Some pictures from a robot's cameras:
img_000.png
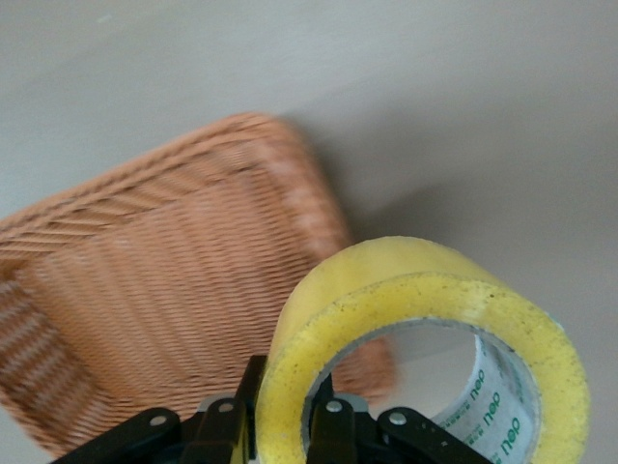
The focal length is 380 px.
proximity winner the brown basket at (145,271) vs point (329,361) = Point (329,361)
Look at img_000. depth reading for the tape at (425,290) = 11.0 centimetres
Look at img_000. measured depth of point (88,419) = 38.2 centimetres
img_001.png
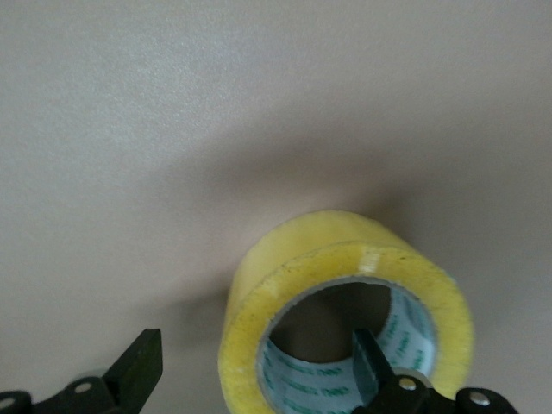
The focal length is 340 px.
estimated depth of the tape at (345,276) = 12.5 centimetres
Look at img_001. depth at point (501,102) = 16.5 centimetres
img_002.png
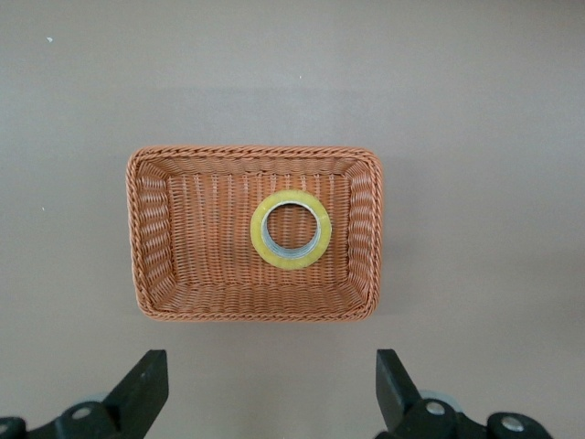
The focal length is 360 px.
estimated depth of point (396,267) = 55.5 centimetres
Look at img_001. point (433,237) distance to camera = 17.8 centimetres
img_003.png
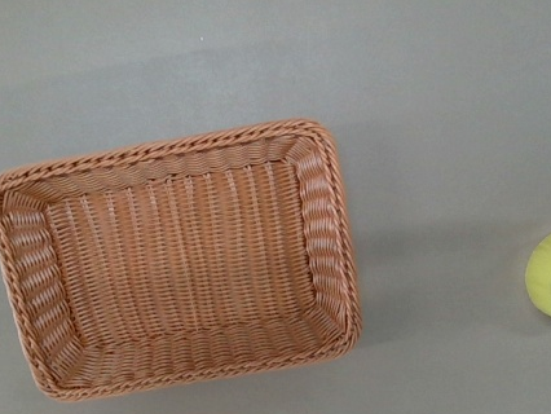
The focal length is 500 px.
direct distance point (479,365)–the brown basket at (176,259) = 37.0 centimetres
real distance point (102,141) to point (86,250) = 11.9 centimetres
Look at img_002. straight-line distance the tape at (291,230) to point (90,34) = 40.2 centimetres
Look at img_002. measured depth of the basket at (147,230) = 49.9 centimetres
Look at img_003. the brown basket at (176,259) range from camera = 54.1 centimetres
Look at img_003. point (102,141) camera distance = 52.7 centimetres
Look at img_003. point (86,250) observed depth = 53.1 centimetres
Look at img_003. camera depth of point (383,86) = 55.1 centimetres
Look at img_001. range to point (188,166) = 16.0 centimetres
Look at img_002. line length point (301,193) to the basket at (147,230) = 22.3 centimetres
